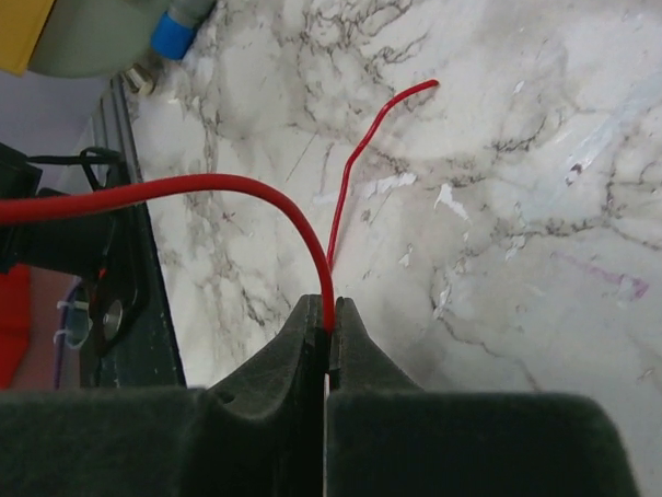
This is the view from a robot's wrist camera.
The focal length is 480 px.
[request] Give me the range from the camera to the spot at pixel 442,135. [cm]
[reply] approximately 17.8 cm
[request] What is the range offset of the spot at pixel 72,223 behind the spot at pixel 625,56 in cm?
[reply] approximately 23.5 cm
[request] Estimate how far from the lens the spot at pixel 65,9 is. [cm]
[reply] approximately 38.4 cm
[request] How much is the distance from the spot at pixel 119,311 to the spot at pixel 225,55 in cm?
[reply] approximately 20.4 cm
